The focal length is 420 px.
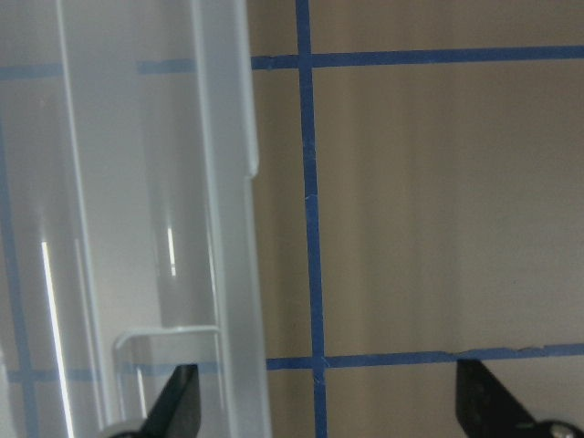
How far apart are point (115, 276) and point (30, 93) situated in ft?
0.507

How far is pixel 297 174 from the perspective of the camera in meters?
0.333

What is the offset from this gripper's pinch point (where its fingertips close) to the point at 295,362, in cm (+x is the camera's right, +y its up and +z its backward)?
(-1.1, -6.1, -19.1)

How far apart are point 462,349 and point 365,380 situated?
3.32 inches

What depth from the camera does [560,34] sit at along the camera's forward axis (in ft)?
1.057

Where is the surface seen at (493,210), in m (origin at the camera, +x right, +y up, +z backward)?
(0.159, 0.007, -0.338)

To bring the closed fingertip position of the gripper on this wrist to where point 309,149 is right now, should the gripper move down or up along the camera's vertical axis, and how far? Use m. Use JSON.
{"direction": "up", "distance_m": 0.112}

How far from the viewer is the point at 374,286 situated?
345mm

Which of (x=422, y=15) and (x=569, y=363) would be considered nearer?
(x=422, y=15)

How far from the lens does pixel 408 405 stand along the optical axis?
0.358m

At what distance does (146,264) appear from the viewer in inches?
13.37

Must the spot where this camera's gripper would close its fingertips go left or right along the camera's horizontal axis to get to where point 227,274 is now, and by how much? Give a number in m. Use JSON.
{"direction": "left", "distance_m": 0.065}

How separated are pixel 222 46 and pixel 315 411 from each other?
30.3 centimetres

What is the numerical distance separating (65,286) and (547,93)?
0.410 m

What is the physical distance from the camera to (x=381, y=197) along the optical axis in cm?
33.6

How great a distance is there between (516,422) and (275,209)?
0.246m

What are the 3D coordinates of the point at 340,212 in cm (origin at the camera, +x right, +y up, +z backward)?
(3.7, 0.5, -33.7)

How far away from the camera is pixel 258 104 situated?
326 mm

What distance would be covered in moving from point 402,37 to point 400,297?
0.664 ft

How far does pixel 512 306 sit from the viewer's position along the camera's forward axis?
348 millimetres

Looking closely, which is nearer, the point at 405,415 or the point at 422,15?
the point at 422,15

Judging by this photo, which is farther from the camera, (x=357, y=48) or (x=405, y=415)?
(x=405, y=415)

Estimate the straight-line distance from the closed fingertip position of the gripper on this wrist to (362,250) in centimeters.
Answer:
18.9

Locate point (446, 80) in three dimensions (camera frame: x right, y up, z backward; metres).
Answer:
(0.117, 0.106, -0.325)

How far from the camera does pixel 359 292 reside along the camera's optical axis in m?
0.345
